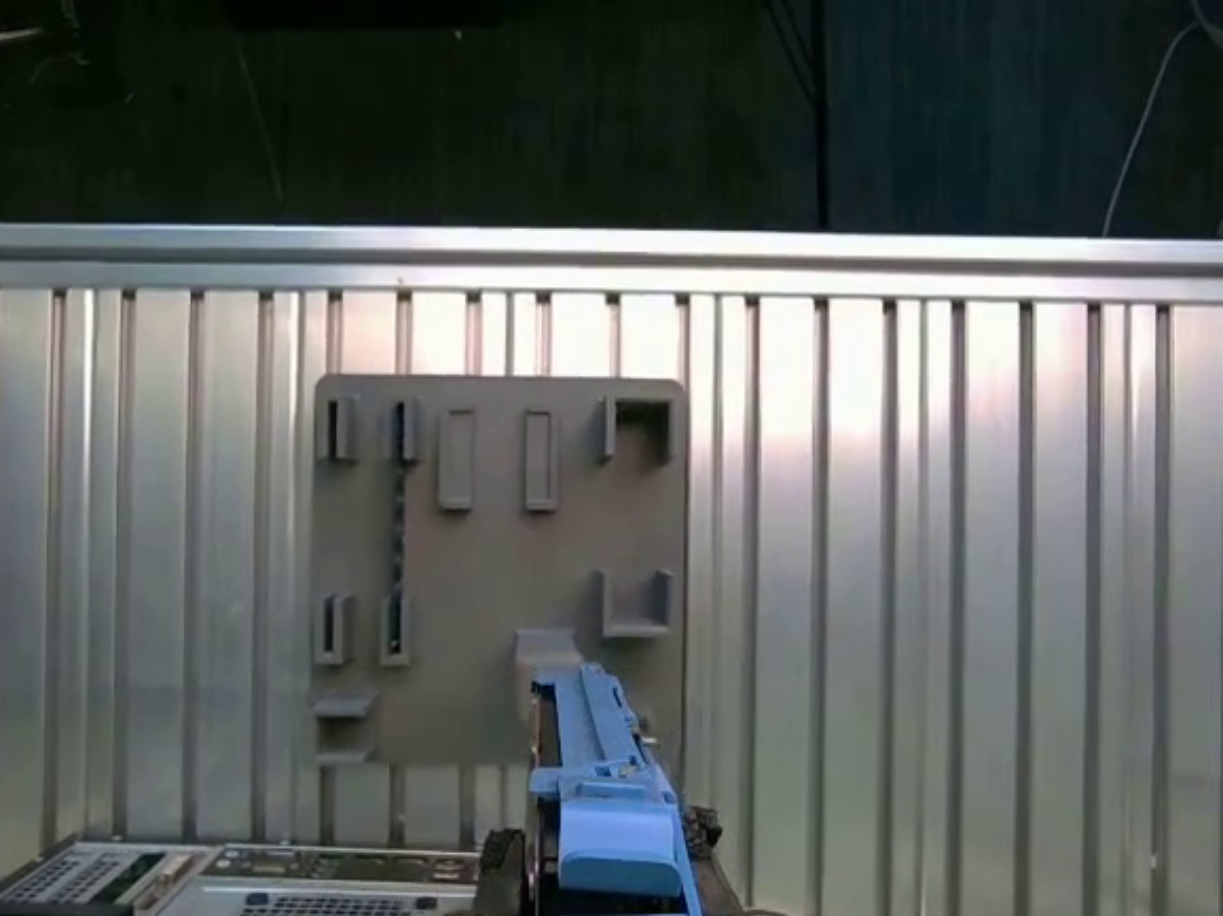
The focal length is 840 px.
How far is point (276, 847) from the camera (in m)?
0.461
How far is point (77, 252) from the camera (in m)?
0.476
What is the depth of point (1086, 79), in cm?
129.6
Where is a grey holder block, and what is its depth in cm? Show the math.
Position in the image: (331, 633)
Endpoints: (335, 595), (335, 665)
Size in the image = 665 − 595 = 70 px
Physical size ≈ 3.7 cm
Depth = focal length × physical size ÷ size in the image = 840 × 3.7 ÷ 70 = 44.4 cm
